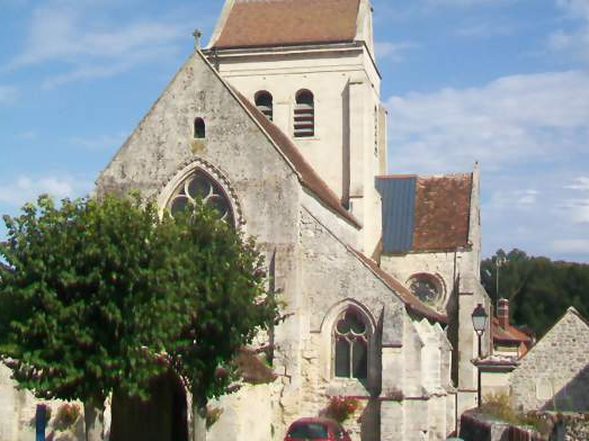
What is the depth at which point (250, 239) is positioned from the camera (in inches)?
891

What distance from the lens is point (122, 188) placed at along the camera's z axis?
29146 millimetres

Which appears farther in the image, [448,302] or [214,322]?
[448,302]

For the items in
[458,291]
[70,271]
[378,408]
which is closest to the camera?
[70,271]

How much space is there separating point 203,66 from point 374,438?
11809mm

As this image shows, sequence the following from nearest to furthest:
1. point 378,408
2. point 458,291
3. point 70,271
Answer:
point 70,271, point 378,408, point 458,291

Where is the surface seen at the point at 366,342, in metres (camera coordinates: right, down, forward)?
(2.04, 3.46, 28.00)

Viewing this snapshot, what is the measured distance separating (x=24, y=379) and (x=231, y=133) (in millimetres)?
12740

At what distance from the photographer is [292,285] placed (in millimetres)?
27751

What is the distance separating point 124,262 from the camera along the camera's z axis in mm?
17438

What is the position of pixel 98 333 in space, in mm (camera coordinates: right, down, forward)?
(-3451, 1993, 17390)

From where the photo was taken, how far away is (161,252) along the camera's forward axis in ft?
58.4

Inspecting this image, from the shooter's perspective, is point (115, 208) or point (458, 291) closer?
point (115, 208)

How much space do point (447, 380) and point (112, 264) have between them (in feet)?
55.3

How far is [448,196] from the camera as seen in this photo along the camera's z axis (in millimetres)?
39094

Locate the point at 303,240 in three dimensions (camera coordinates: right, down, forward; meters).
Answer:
(0.26, 0.56, 28.21)

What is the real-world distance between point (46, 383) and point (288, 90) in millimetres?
20167

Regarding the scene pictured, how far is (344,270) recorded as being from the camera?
28.2m

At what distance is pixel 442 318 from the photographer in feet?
107

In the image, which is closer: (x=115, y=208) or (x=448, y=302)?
(x=115, y=208)

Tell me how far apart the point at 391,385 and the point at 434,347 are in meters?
3.33

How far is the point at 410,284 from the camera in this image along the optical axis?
36.4 metres

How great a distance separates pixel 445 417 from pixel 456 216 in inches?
400
